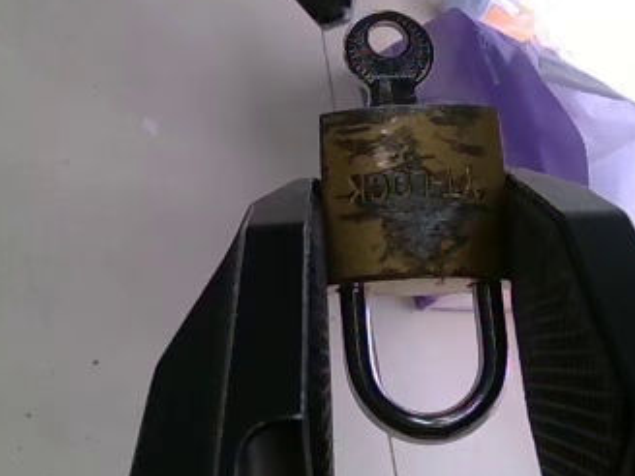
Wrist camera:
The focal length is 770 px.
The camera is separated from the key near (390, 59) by 12 centimetres.
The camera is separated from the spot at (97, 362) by 21 centimetres.
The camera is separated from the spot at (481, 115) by 10 centimetres.
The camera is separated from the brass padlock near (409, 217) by 10 centimetres.
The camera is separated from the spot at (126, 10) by 27 centimetres.
